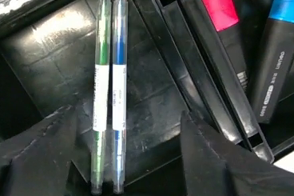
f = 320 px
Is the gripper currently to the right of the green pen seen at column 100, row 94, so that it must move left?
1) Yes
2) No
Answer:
1)
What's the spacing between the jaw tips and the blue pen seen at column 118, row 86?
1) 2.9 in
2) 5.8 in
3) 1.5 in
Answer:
1)
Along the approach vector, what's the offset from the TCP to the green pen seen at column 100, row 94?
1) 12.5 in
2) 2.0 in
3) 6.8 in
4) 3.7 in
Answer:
2)
